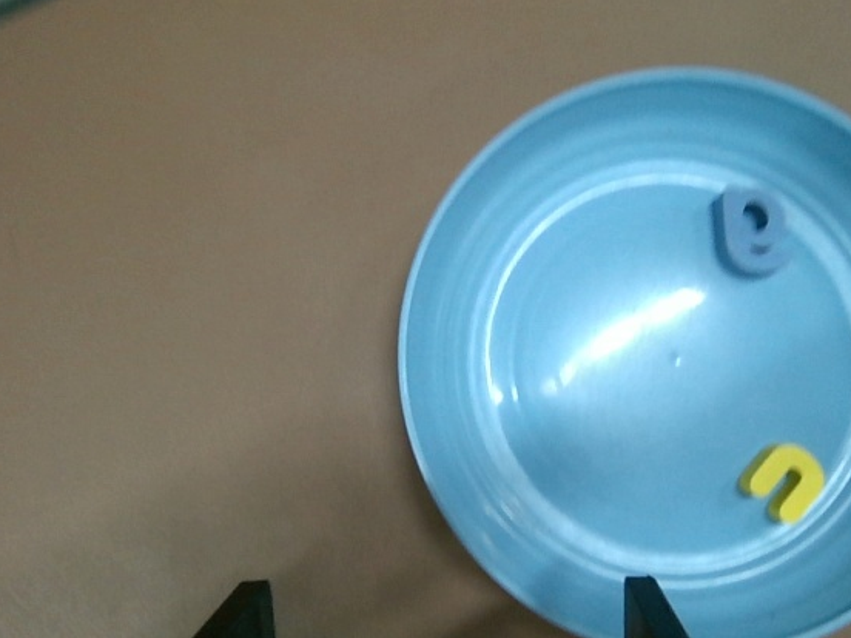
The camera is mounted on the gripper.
To slide the yellow letter at pixel (783, 481) to the horizontal centre of the photo, which way should it move, right or left?
left
Suppose a fan blew on the grey-blue letter at pixel (751, 231) from the side that faces the centre of the picture. Which way would it get pushed, left or right?
right
To make the centring error on the grey-blue letter at pixel (751, 231) worse, should the camera be rotated right or left?
left
